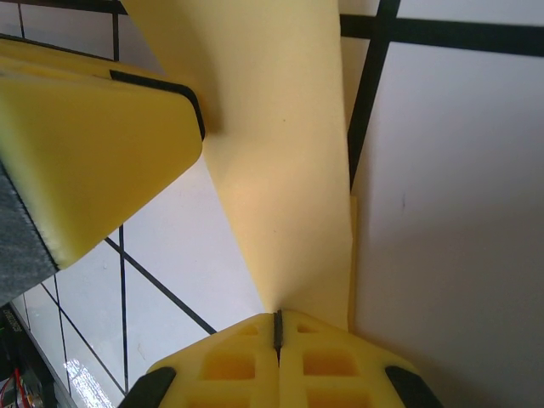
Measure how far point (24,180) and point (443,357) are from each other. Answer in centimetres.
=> 8.5 centimetres
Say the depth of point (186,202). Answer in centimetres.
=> 11.3 centimetres
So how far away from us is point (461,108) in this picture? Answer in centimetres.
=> 5.6 centimetres
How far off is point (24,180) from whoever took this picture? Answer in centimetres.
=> 5.6 centimetres
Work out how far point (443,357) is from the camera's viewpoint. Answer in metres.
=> 0.068 metres
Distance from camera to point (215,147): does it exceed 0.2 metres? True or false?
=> False
